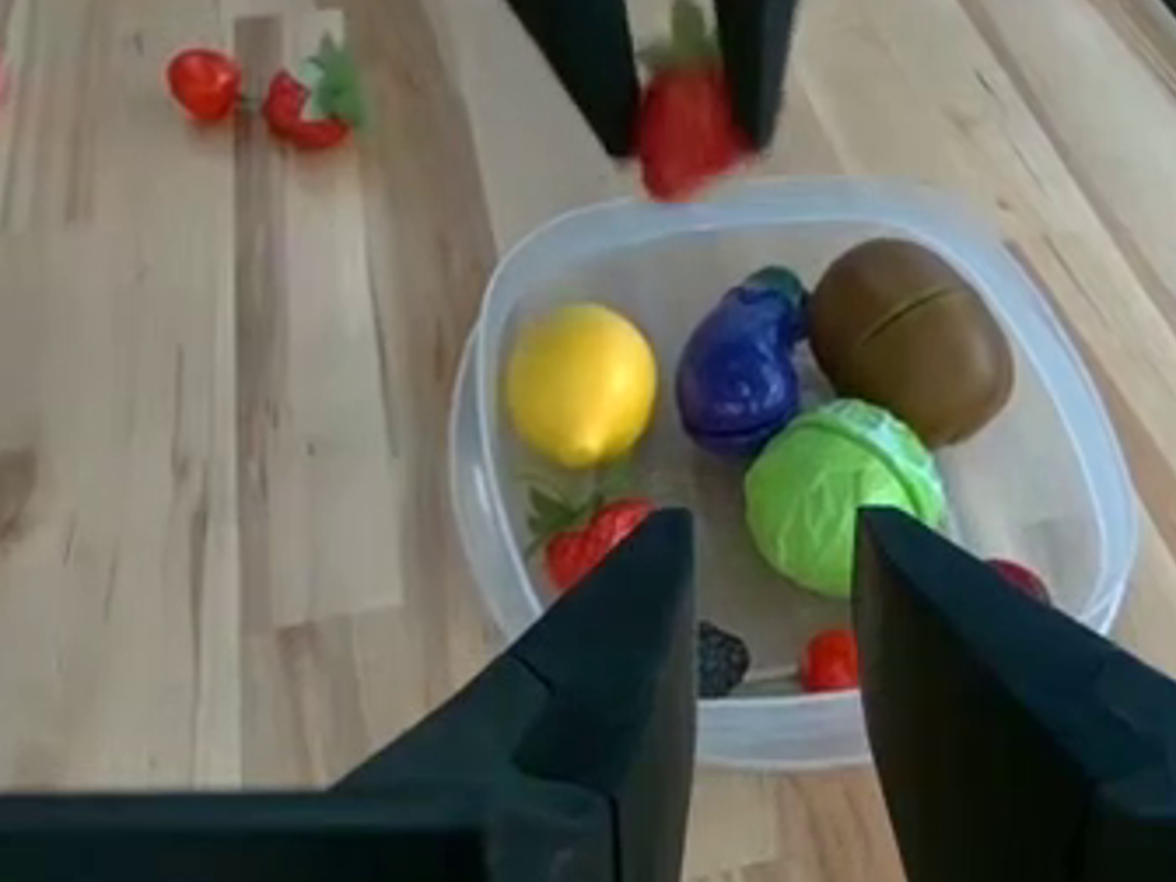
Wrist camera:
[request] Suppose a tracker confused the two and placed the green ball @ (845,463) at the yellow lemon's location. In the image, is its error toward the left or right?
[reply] left
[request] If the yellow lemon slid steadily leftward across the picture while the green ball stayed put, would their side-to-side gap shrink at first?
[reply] no
